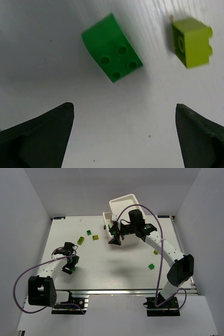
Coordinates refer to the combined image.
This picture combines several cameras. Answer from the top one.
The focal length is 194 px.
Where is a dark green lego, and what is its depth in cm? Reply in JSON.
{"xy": [112, 47], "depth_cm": 15.3}
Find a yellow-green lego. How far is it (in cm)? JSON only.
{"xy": [192, 42], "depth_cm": 14.6}
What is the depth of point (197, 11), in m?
0.165
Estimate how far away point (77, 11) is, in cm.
15.3
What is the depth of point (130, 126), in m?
0.226
